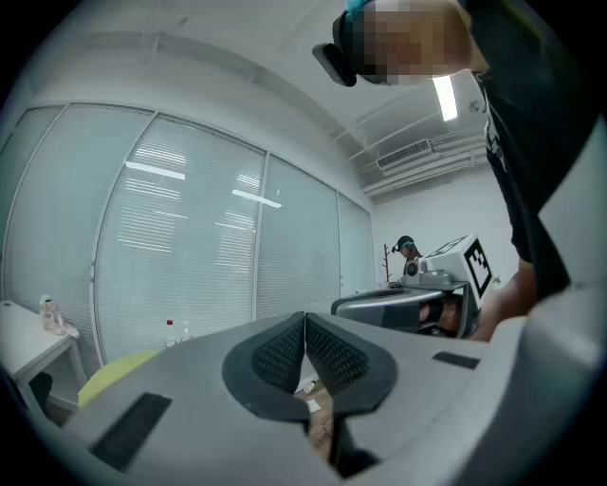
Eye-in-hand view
Q1. Give me the depth of the surface at (271, 140). (Unit: meters)
A1. About 1.30m.

Q2. Seen from the camera, which is farther off, the surface at (370, 196) or the surface at (267, 259)?
A2. The farther one is the surface at (370, 196).

Q3. Which is at less depth: the surface at (333, 160) or the surface at (307, 223)?
A3. That's the surface at (307, 223).

Q4. depth check: the surface at (372, 236) vs the surface at (242, 210), which is farther
A4. The surface at (372, 236) is farther.

Q5. Tell me the distance between the surface at (267, 259) and the surface at (333, 160). (Unit: meters)
A5. roughly 1.75m

Q6. How distant is the surface at (271, 140) from the surface at (370, 196) in meters?
A6. Close to 1.95m.

Q7. Tell me how far it is between the surface at (372, 236) and the surface at (242, 210). (Unit: meters)
A7. Just about 2.24m.

